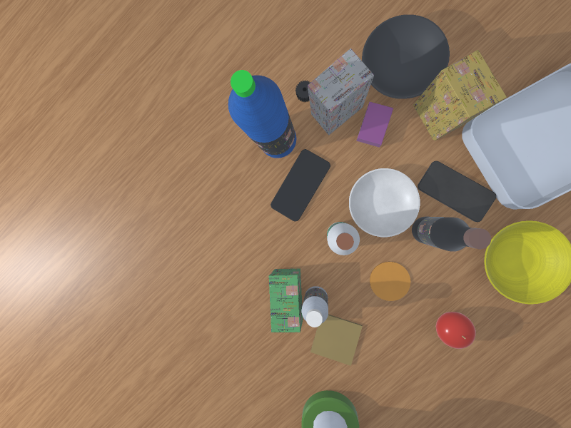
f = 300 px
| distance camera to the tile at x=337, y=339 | 67.8cm |
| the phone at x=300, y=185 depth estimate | 68.7cm |
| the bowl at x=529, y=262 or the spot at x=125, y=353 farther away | the spot at x=125, y=353 |
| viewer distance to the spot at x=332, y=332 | 67.9cm |
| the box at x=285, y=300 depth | 62.4cm |
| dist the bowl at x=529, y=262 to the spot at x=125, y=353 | 95.7cm |
